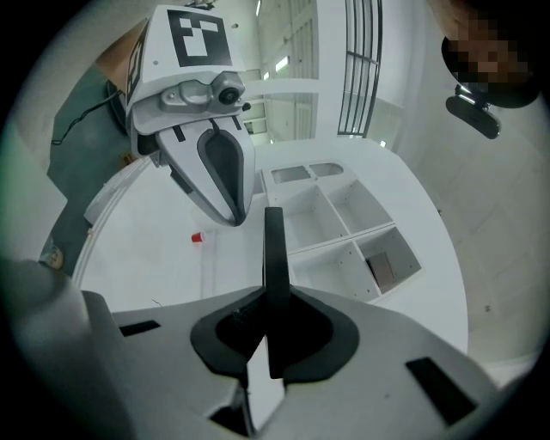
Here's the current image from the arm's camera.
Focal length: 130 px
> Looking at this photo, what's the depth of the spot at [363, 177]? Answer in a sentence.
Seen from the camera, the spot at [363, 177] lies at a depth of 47.4 inches.
> What's the distance to the spot at [172, 256] from the camera position? Answer in a sentence.
The spot at [172, 256] appears at a camera distance of 22.2 inches.
> How far is it from the spot at [300, 116] over to the spot at [347, 290]? Answer in a sentence.
A straight line from the spot at [300, 116] to the spot at [347, 290] would be 123.1 inches long.
> Okay, how far behind the spot at [318, 221] does the spot at [368, 117] sit? Answer in a sentence.
In this image, the spot at [368, 117] is behind the spot at [318, 221] by roughly 47.6 inches.
